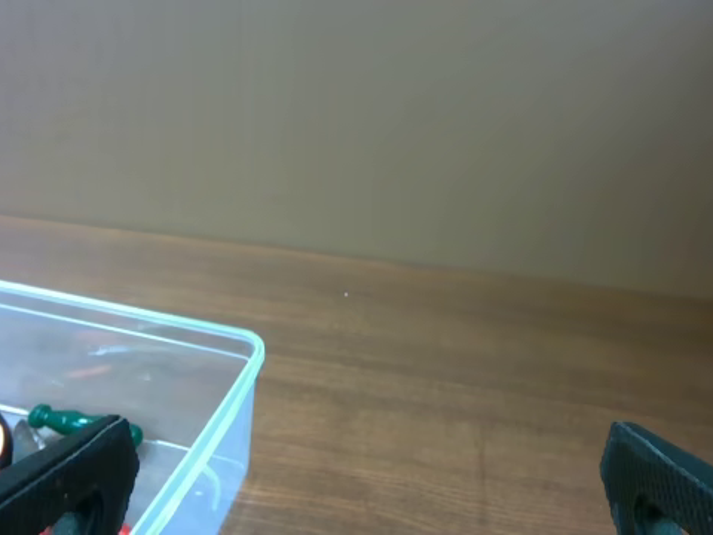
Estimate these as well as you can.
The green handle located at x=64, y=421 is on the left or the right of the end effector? Easy: left.
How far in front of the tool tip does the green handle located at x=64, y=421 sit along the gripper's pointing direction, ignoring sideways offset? The green handle located at x=64, y=421: 7 inches.
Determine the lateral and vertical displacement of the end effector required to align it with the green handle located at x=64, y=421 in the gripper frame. Shift 8 inches left and 6 inches down.
